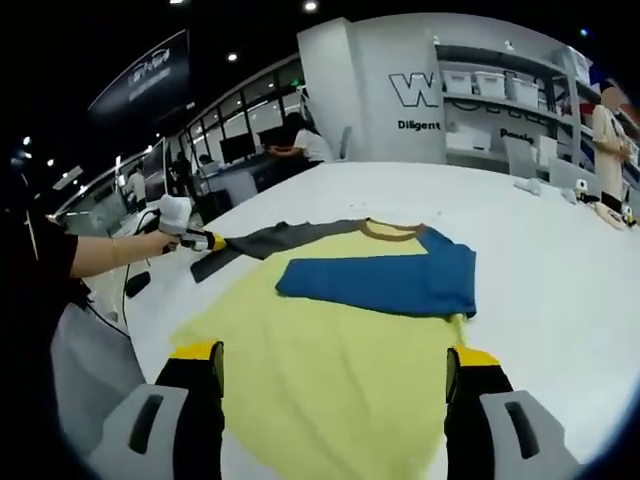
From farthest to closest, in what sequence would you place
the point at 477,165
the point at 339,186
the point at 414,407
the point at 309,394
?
the point at 477,165 → the point at 339,186 → the point at 309,394 → the point at 414,407

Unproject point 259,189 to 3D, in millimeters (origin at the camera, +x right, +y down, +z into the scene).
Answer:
(-787, -663, 2139)

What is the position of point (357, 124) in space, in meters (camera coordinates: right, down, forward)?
(0.301, -1.477, 2.150)

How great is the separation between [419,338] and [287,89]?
4066 millimetres

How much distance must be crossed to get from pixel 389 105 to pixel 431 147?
733mm

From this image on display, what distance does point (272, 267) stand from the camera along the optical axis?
0.371 meters

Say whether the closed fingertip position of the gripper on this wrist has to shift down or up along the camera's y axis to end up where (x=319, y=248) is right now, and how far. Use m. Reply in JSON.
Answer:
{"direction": "up", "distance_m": 0.059}

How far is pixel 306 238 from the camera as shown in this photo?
0.435 m

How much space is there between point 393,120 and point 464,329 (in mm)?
2673

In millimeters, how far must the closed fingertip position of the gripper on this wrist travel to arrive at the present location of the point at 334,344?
110

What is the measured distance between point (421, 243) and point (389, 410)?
0.926 feet

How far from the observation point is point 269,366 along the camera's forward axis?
0.680ft

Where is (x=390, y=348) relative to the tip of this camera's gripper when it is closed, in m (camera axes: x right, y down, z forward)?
(0.053, 0.052, 0.079)

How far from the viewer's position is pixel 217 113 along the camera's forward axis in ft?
12.097

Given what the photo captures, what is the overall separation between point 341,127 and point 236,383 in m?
2.633

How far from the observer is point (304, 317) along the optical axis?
265mm

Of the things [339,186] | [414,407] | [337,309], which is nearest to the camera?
[414,407]

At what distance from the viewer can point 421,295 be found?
25.5cm

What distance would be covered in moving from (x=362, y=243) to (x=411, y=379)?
0.852ft

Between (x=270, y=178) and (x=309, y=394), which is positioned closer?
(x=309, y=394)

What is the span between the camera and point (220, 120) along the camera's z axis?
3793mm

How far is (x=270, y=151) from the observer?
2.163m

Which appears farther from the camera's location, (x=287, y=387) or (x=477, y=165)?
(x=477, y=165)

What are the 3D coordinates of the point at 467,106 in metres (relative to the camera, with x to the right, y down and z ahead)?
(1.549, -1.645, 1.614)

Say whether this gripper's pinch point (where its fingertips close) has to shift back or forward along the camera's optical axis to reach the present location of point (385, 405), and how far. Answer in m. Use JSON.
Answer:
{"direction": "forward", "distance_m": 0.026}

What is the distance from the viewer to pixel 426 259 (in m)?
0.316

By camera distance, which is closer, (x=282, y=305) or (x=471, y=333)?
(x=471, y=333)
